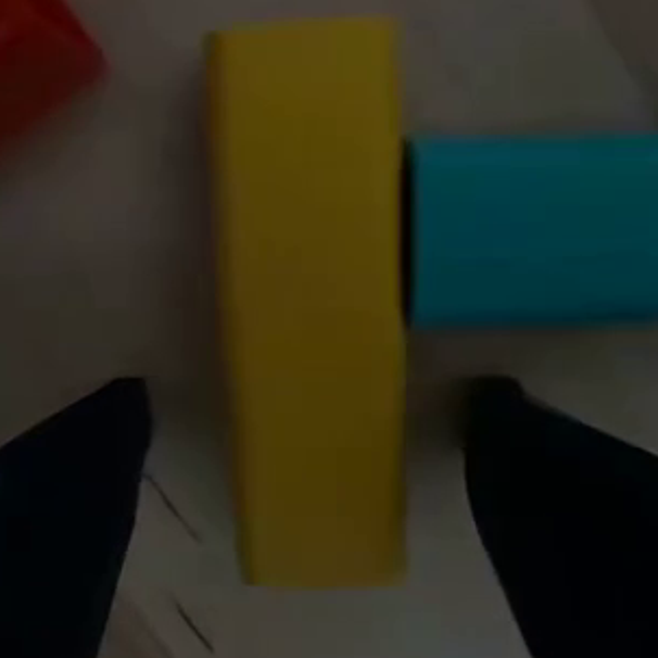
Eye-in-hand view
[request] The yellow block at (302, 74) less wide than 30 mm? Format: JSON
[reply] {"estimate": true}
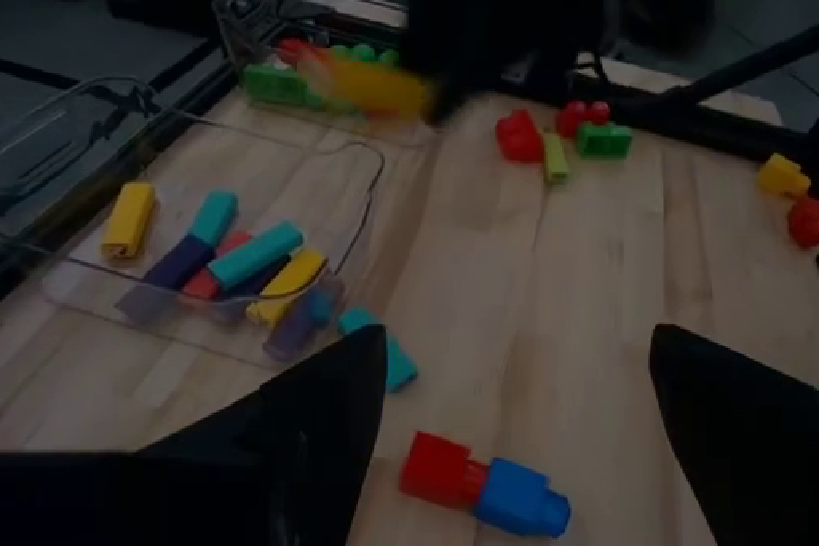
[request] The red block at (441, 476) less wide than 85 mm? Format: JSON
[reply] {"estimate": true}
